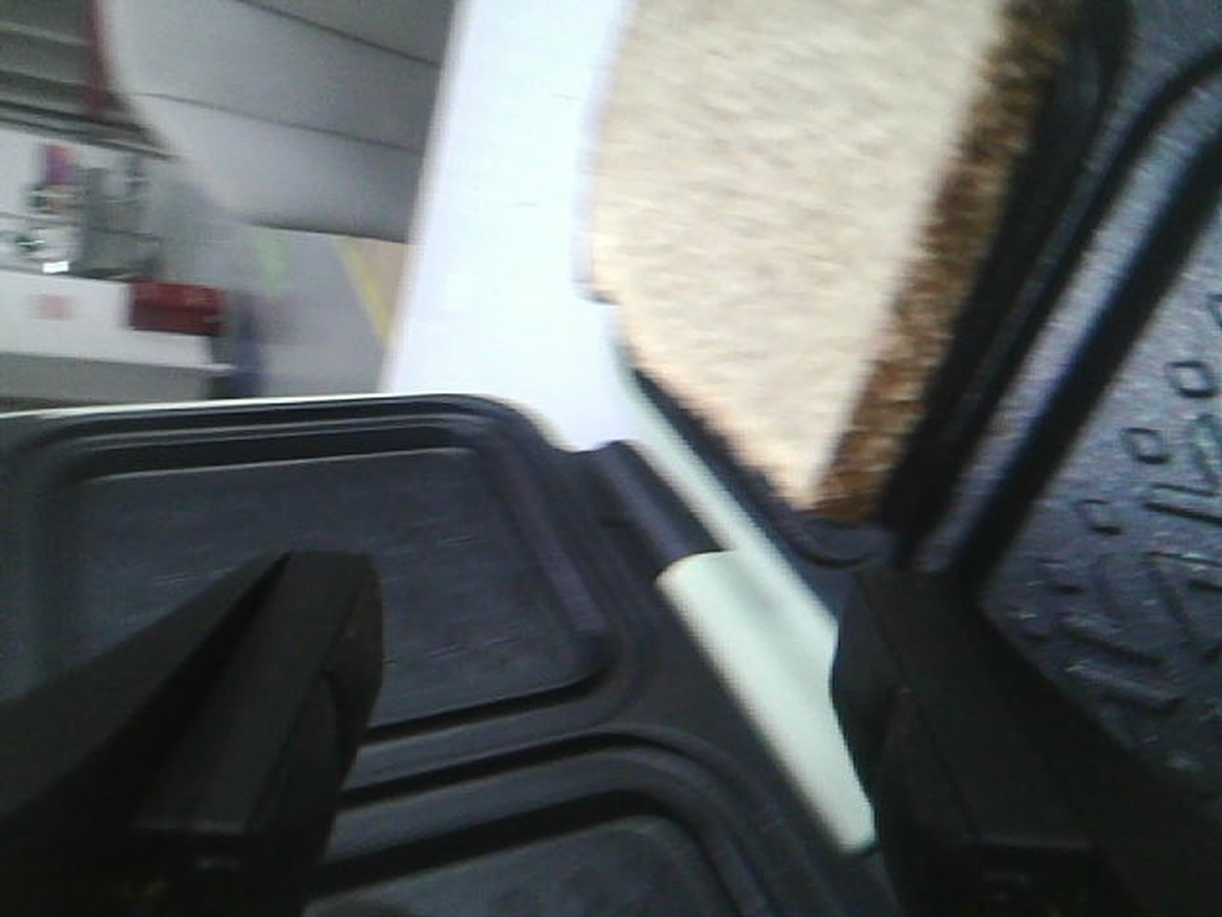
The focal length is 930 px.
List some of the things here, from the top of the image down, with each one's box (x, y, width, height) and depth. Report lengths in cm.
1. beige sponge: [592, 0, 473, 514], 20.8 cm
2. black plastic case: [0, 397, 894, 520], 18.9 cm

